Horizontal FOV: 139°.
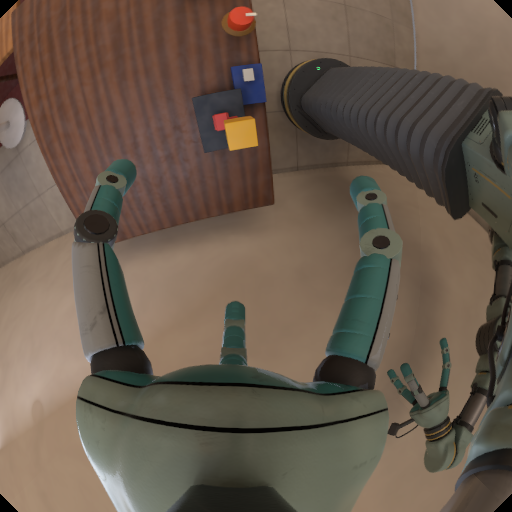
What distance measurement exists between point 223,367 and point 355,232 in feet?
3.518

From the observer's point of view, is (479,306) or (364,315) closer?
(364,315)

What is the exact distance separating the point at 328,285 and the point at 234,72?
31.53 inches

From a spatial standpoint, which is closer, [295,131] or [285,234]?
[285,234]

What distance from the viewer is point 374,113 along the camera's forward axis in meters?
0.480

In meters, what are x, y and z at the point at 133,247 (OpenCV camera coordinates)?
(-0.726, -0.050, 1.103)

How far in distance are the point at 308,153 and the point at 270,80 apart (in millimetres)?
625

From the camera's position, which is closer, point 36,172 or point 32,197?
point 36,172

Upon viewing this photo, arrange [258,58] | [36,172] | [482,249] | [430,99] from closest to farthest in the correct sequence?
[430,99], [258,58], [482,249], [36,172]

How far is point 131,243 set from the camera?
113.5 cm

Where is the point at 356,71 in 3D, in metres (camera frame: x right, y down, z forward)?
(0.441, -0.810, 0.595)

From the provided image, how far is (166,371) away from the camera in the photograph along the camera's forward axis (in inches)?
23.62

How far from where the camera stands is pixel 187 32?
0.334 metres

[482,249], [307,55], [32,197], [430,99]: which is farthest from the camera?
[32,197]

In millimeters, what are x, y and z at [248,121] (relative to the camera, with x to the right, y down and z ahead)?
(-13, -239, 321)

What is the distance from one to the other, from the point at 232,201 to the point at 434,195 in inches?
27.77

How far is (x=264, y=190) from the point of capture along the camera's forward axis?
2.549 feet

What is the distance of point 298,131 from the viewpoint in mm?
1310

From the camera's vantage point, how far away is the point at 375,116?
1.580 ft

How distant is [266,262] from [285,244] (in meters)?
0.138

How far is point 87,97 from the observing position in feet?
1.245

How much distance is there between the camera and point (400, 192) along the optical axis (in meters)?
1.210

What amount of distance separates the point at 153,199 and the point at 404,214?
1.322 meters
